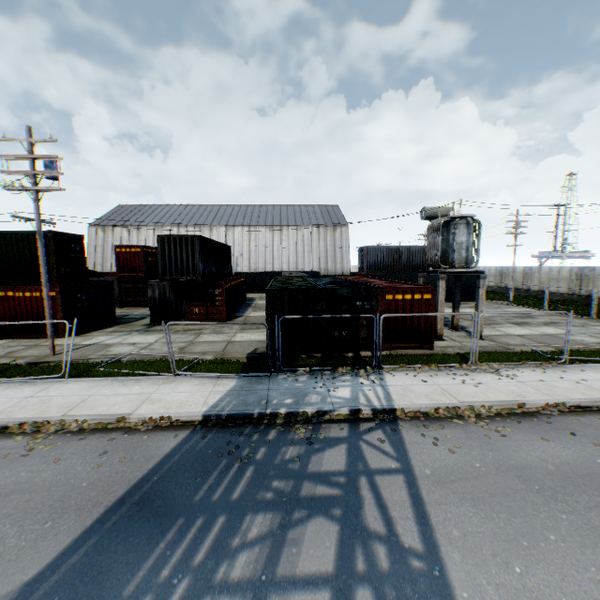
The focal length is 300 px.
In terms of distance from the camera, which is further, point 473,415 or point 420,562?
point 473,415

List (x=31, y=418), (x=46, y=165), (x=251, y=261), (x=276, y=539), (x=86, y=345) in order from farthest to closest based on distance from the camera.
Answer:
(x=251, y=261)
(x=86, y=345)
(x=46, y=165)
(x=31, y=418)
(x=276, y=539)

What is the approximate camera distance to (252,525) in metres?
4.94

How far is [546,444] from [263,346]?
11055 mm

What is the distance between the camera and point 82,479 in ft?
19.8

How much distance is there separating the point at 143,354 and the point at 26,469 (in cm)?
760

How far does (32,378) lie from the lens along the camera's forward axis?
10.6 m

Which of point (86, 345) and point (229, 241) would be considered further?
point (229, 241)

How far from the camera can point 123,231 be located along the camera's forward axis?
180 feet

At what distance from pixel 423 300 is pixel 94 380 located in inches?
540

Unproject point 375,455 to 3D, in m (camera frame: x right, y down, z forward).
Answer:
(1.69, 3.48, 6.73)

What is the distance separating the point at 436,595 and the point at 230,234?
185 ft

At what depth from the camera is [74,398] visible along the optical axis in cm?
925

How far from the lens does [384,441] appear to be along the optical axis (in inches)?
286

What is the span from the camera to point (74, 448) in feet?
23.2

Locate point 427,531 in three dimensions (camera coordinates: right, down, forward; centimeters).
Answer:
(204, 370, 481)

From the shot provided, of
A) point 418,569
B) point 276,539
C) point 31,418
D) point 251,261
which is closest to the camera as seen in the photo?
point 418,569

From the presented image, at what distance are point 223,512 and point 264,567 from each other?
4.17 ft

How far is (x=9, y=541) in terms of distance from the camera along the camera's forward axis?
469 cm

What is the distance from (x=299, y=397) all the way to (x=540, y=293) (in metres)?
37.9

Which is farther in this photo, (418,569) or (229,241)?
(229,241)

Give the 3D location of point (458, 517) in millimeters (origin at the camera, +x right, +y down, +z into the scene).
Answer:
(2686, 3668, 5070)

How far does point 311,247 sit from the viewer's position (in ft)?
185
